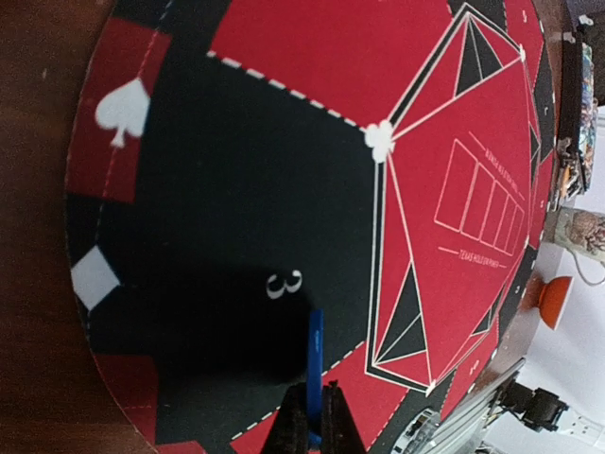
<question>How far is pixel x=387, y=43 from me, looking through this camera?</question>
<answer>approximately 10.3 cm</answer>
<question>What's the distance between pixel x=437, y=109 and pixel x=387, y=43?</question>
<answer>approximately 4.4 cm</answer>
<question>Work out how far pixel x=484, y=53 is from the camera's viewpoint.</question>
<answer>approximately 15.2 cm</answer>
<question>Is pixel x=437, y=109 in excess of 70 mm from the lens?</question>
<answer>yes</answer>
